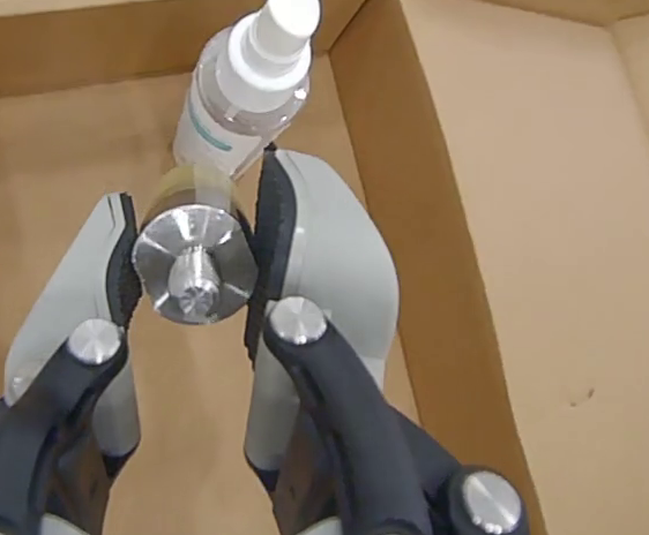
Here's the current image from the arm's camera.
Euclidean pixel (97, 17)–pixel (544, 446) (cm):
25.2
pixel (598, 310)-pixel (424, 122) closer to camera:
pixel (424, 122)
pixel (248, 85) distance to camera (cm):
16.2
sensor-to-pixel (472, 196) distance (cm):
24.1
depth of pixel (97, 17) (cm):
20.3
